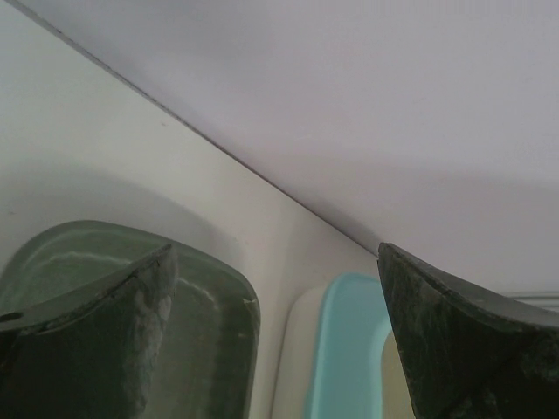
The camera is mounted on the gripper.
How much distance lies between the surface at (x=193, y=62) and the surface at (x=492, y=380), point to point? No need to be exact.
382 millimetres
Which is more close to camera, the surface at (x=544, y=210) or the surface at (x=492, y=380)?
the surface at (x=492, y=380)
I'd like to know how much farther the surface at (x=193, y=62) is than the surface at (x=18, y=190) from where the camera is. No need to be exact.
63 millimetres
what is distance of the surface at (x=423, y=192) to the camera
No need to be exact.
503 millimetres
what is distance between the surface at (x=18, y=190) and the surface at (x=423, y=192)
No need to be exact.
490 millimetres
